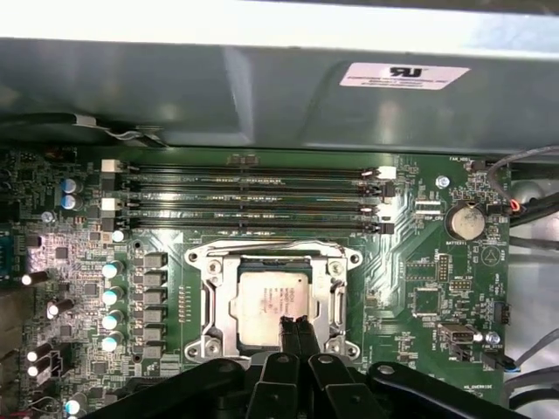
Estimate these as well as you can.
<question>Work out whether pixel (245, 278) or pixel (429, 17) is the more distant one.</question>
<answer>Pixel (245, 278)</answer>
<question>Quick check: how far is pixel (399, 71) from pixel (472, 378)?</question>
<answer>20.7 centimetres</answer>
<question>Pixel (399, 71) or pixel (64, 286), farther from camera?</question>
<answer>Pixel (64, 286)</answer>
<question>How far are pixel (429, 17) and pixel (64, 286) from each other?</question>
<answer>21.9 centimetres</answer>
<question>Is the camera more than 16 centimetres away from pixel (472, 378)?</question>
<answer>Yes</answer>
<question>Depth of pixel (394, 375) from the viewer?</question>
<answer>10.7 centimetres</answer>
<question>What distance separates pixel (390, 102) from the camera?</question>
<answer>11.6 centimetres</answer>
